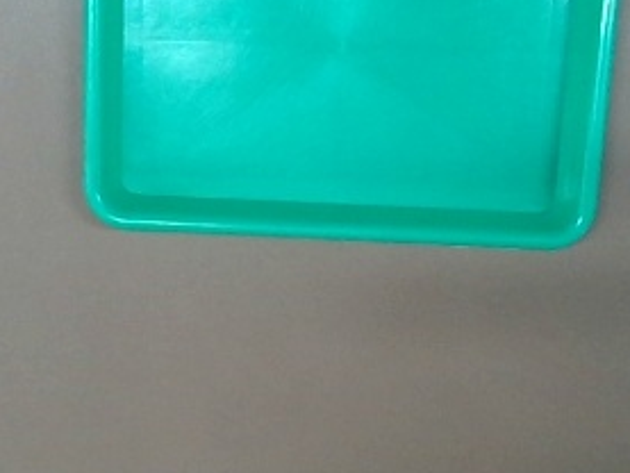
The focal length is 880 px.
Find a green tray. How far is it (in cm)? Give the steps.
Position in the image: (353, 35)
Edges: (88, 34), (613, 47)
Apparent size = √((613 − 88)² + (47 − 34)²) = 525 px
Actual size ≈ 33.7 cm
Distance from the camera = focal length × actual size ÷ apparent size = 880 × 33.7 ÷ 525 = 56.5 cm
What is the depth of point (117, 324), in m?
0.631
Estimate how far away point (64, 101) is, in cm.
60.3
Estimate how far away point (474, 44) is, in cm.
58.1
